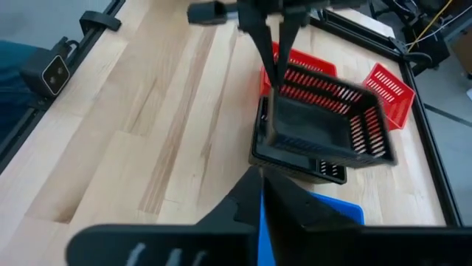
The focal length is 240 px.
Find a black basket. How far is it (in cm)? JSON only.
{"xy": [328, 125], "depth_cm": 33.6}
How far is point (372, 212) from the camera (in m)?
0.419
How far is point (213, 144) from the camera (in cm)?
38.1
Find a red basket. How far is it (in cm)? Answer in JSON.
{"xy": [395, 93], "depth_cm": 56.5}
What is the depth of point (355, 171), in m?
0.451
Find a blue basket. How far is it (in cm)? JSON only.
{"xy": [346, 207], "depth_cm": 33.4}
